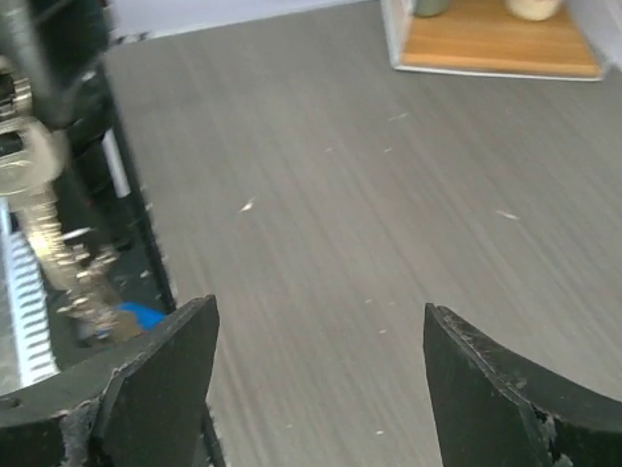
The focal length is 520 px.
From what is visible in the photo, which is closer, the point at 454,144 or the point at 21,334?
the point at 21,334

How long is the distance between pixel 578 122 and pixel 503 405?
0.701 meters

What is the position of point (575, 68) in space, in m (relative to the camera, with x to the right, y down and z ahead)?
(0.373, -0.233, 0.723)

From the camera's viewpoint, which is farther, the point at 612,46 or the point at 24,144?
the point at 612,46

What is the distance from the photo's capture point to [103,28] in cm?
21.8

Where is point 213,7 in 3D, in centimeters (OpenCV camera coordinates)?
(-14.7, -34.1, 79.6)

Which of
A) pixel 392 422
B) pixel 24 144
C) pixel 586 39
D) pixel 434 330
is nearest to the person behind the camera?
pixel 434 330

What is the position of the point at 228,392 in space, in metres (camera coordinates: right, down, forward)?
(-0.071, 0.138, 0.445)

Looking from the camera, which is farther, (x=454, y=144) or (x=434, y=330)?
(x=454, y=144)

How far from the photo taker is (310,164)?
23.62 inches

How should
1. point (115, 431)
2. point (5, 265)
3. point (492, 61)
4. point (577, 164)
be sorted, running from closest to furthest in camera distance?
point (115, 431) → point (5, 265) → point (577, 164) → point (492, 61)

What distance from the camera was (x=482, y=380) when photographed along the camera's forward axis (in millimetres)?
91

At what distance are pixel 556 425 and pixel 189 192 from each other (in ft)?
1.748

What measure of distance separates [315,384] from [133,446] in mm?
381

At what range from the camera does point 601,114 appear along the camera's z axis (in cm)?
68.9

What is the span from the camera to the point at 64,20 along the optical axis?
200 millimetres

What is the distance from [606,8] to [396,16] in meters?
0.311

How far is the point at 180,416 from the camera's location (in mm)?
114

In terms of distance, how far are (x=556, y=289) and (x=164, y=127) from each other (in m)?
0.473

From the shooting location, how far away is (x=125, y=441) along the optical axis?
3.29 inches

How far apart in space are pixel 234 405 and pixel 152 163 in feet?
0.958

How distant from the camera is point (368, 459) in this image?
0.421 metres

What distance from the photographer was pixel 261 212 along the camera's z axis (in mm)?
557
